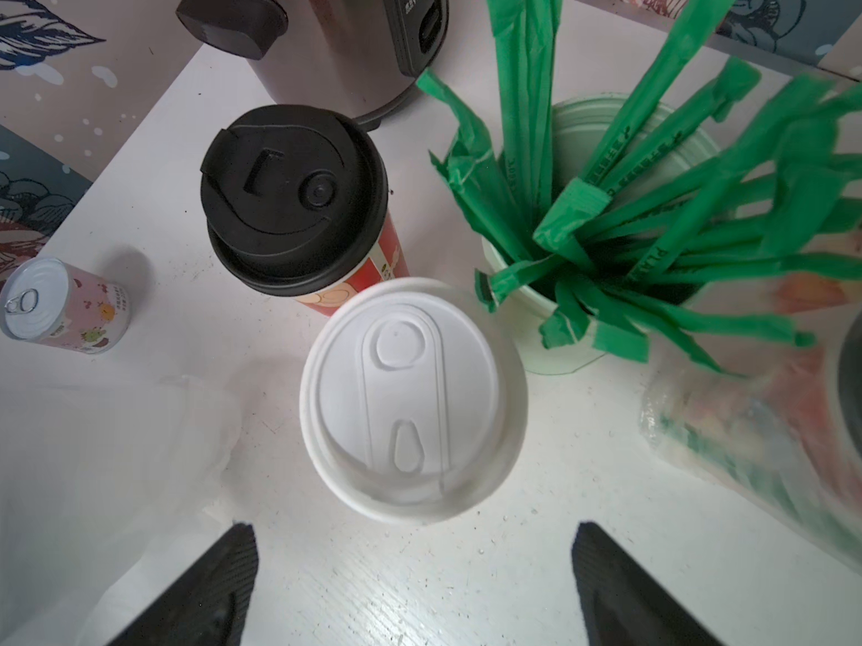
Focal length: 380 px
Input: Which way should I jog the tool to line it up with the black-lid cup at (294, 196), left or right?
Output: left
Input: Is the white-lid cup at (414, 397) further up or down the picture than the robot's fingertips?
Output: up
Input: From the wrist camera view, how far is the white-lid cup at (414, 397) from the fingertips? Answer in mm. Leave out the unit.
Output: 48
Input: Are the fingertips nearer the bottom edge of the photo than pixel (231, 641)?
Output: no
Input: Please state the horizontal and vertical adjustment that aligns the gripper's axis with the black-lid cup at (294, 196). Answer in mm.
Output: left 53 / up 63
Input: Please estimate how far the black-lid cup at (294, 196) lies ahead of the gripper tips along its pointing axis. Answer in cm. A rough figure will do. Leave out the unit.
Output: 10
